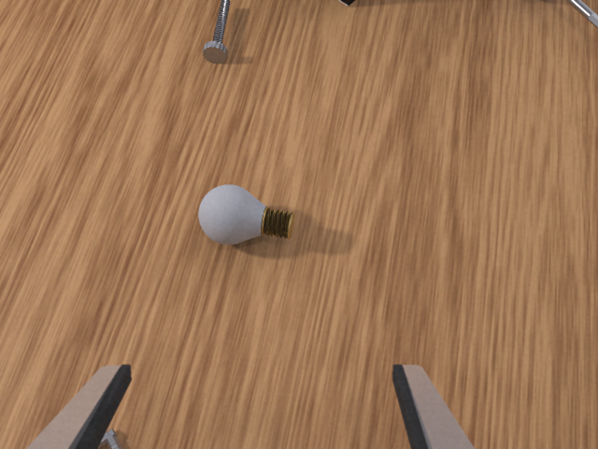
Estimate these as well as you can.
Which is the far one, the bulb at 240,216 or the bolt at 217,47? My answer is the bolt.
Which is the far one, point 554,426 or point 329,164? My answer is point 329,164.
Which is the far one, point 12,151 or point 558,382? My answer is point 12,151.
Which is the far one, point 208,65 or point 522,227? My answer is point 208,65.
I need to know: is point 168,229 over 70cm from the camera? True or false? false
